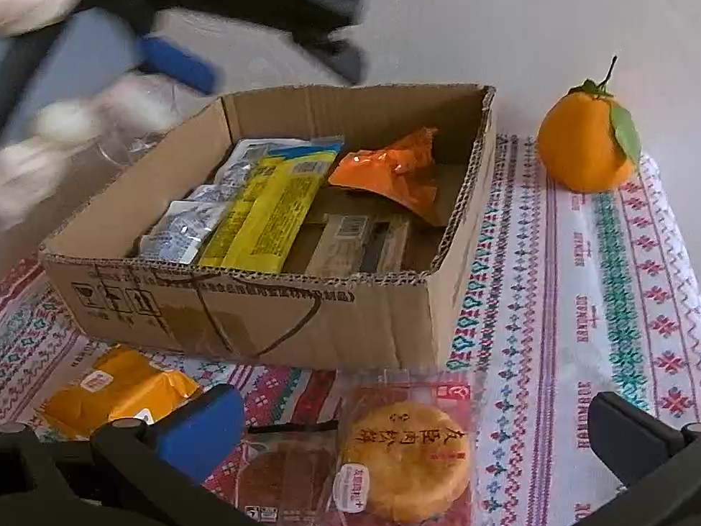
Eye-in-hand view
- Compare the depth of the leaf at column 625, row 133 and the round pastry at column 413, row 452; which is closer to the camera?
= round pastry
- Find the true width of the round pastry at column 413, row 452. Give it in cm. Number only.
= 4.6
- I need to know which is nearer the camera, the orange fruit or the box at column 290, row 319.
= box
